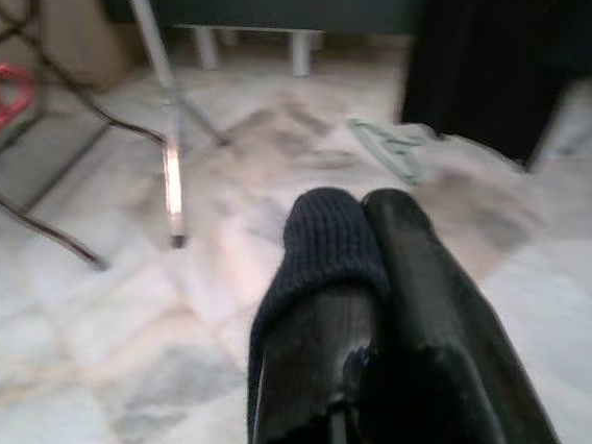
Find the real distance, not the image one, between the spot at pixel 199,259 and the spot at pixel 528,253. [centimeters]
76.8 cm
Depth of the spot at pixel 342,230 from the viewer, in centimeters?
7.0 cm
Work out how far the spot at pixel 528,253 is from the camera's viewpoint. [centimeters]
97.5 cm
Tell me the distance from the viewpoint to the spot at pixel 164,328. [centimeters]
89.2 cm
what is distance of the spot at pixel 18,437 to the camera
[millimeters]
777 mm
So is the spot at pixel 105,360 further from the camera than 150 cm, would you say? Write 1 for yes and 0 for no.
0
